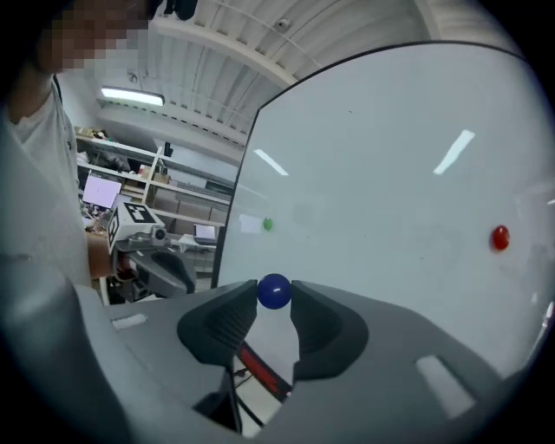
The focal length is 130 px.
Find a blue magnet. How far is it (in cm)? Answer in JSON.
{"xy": [273, 291], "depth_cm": 8.7}
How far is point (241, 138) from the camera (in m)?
2.183
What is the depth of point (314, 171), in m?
0.251
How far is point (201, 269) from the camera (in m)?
1.861
